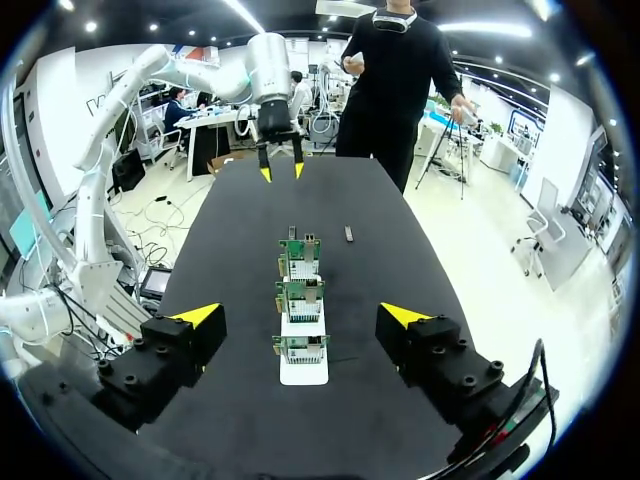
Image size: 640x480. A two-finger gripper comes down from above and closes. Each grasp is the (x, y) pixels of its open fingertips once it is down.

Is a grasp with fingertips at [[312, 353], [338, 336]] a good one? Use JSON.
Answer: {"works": false, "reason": "slips"}

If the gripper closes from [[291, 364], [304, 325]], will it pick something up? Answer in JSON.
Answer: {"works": true}

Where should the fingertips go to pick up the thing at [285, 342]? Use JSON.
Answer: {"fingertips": [[279, 326], [279, 360]]}

